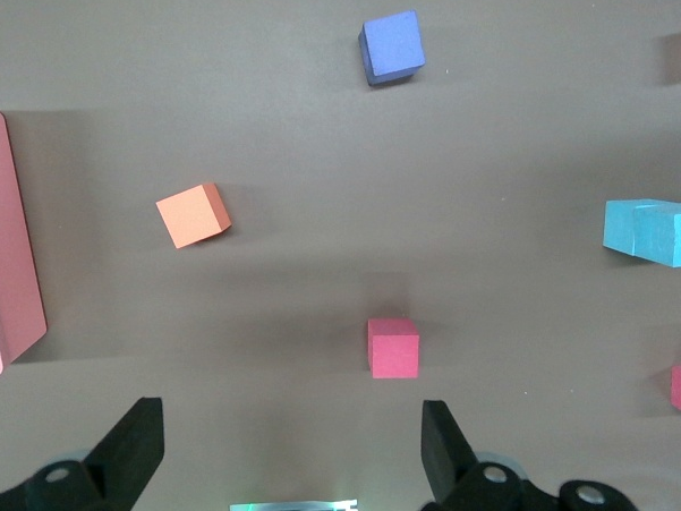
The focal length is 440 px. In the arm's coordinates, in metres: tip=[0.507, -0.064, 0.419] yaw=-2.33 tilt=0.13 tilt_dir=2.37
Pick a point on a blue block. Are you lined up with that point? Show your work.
Blue block: pixel (390, 40)
Where the gripper would land: (314, 219)
Error right in the image ≈ 0.088 m
Error up in the image ≈ 0.208 m
Image right, in the arm's axes = (cos(yaw), sin(yaw)) = (cos(-2.33), sin(-2.33)) = (-0.688, -0.725)
Image up, in the arm's axes = (-sin(yaw), cos(yaw)) = (0.725, -0.688)
Move = error right × image right + error up × image up = 0.088 × (-0.688, -0.725) + 0.208 × (0.725, -0.688) = (0.090, -0.207) m
Goal = tip + move = (0.507, -0.064) + (0.090, -0.207) = (0.597, -0.271) m
Distance to move = √(0.090² + (-0.207)²) = 0.226 m
Lined up (within 0.02 m)? 0.226 ≥ 0.02, so no
